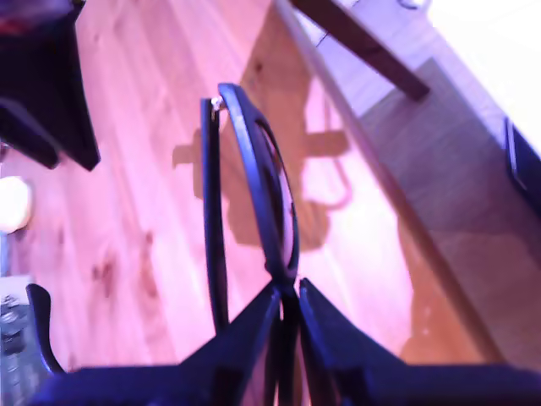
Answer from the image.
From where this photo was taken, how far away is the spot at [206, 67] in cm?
About 33.0 centimetres

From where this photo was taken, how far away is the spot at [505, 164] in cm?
About 83.8 centimetres

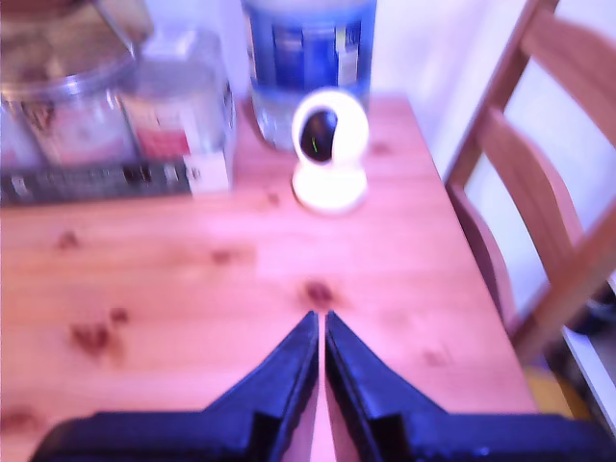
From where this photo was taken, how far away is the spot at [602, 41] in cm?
About 42.5 centimetres

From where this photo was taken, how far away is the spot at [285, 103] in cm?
About 51.3 centimetres

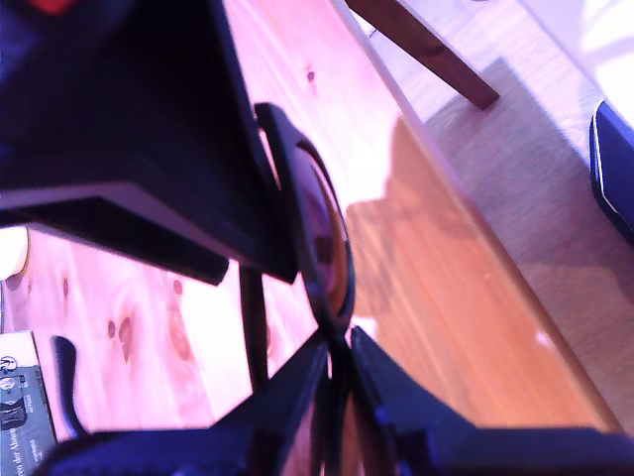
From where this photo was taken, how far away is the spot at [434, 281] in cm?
About 21.8 centimetres

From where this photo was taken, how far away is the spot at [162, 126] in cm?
About 8.4 centimetres

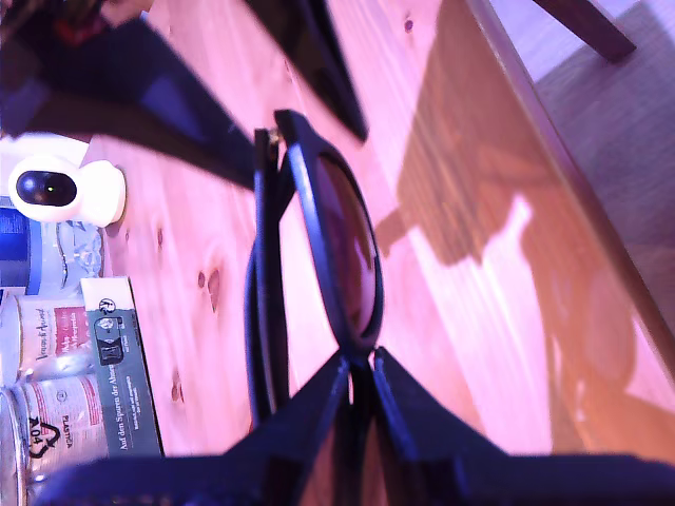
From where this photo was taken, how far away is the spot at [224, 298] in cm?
About 42.3 centimetres

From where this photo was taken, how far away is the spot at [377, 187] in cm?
About 28.9 centimetres

